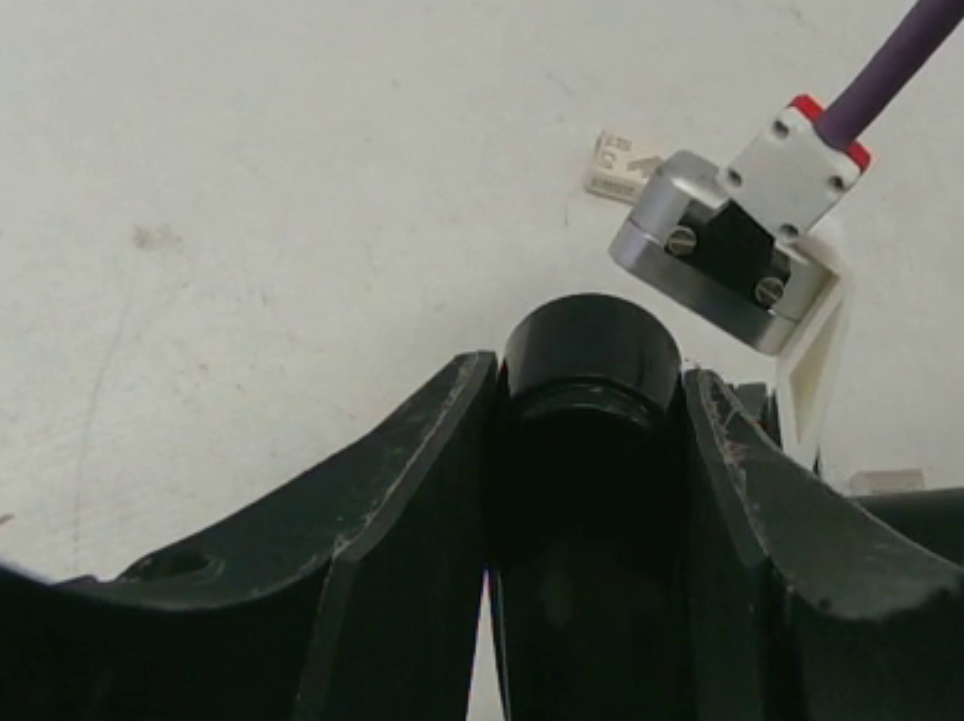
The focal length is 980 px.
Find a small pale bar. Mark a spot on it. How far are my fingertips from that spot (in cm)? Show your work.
Where the fingertips would meet: pixel (586, 388), depth: about 14.9 cm
Small pale bar: pixel (620, 164), depth: about 47.9 cm
Ahead = object depth - fingertip depth = 47.9 - 14.9 = 33.0 cm
Right of the fingertips: about 0.6 cm
Down from the fingertips: about -7.2 cm
Total distance = sqrt(ahead^2 + right^2 + down^2) = sqrt(33.0^2 + 0.6^2 + (-7.2)^2) = 33.8 cm
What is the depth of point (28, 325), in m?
0.39
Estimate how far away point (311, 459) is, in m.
0.39
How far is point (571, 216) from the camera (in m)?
0.48
